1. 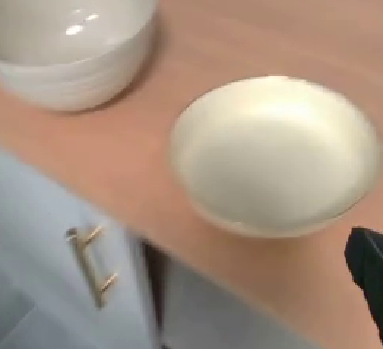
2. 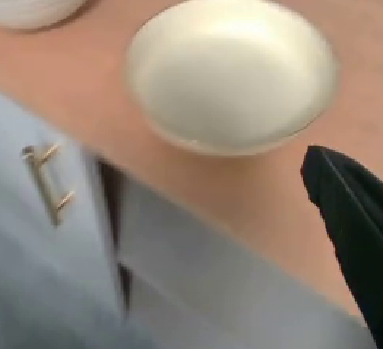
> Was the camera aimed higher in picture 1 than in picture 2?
yes
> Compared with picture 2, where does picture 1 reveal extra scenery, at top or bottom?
top
